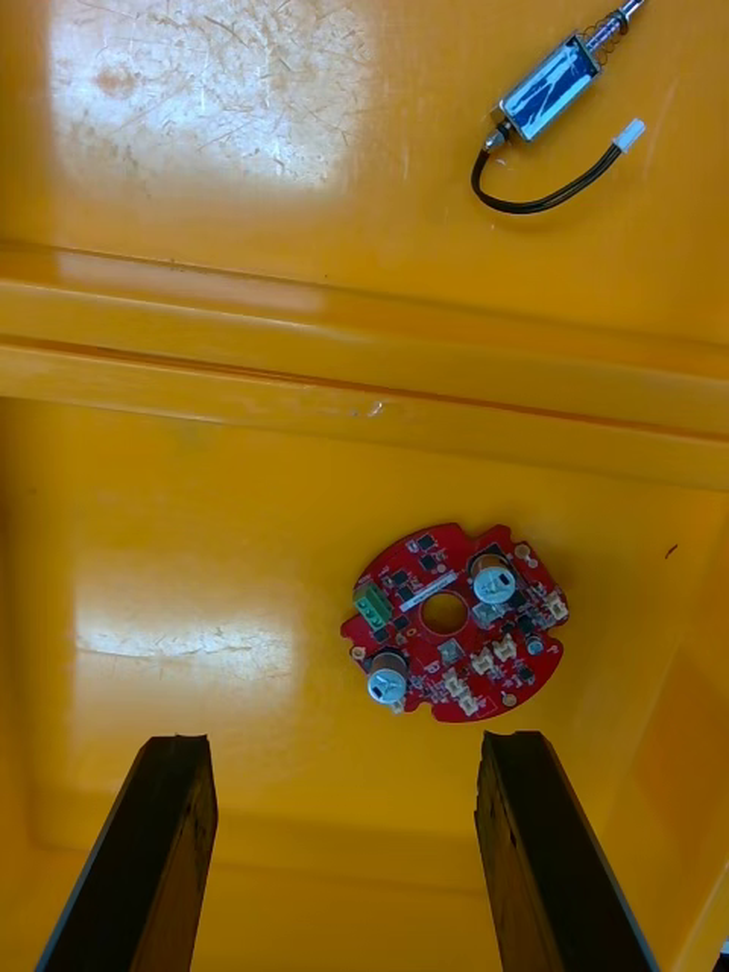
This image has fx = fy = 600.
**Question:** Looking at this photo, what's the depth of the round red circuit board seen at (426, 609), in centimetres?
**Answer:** It's about 25.8 cm away.

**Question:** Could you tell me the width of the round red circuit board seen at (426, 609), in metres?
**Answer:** Around 0.074 m across.

